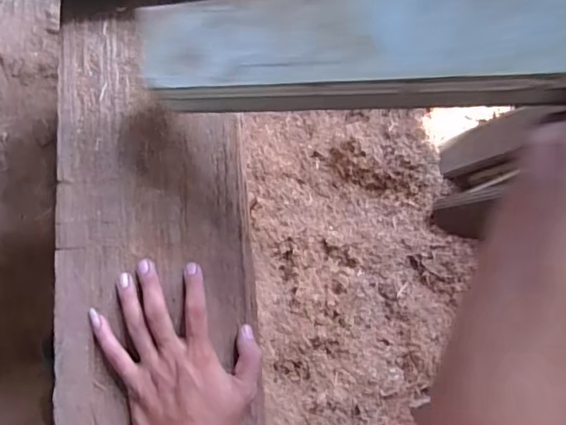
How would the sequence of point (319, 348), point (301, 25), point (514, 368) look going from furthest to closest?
point (319, 348) → point (301, 25) → point (514, 368)

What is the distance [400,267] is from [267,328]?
27.7cm

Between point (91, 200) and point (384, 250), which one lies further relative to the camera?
point (384, 250)

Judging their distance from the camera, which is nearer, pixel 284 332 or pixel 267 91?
pixel 267 91

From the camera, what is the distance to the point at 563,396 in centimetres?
34.1

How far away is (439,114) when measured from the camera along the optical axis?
105.8 cm

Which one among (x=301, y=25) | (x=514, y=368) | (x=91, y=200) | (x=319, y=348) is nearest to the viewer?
(x=514, y=368)

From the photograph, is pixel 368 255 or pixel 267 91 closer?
pixel 267 91

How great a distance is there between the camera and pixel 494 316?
354mm

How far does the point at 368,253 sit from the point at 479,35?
68.2 cm

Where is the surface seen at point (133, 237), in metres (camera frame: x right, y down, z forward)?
(-0.157, 0.026, 0.519)

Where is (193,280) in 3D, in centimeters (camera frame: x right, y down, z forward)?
(-9.1, 6.7, 50.4)

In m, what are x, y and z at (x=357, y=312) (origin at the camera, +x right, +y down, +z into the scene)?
(0.136, 0.185, 0.960)

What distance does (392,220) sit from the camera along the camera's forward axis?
1052 mm

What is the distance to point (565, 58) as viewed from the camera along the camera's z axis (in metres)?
0.341

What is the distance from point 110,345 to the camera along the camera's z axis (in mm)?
483

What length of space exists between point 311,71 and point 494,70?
0.448 ft

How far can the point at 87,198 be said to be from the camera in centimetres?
51.9

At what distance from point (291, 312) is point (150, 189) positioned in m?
0.526

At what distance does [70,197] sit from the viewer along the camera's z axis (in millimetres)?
516

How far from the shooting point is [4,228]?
1.153 m

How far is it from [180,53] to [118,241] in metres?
0.204

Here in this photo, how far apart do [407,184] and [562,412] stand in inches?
29.00
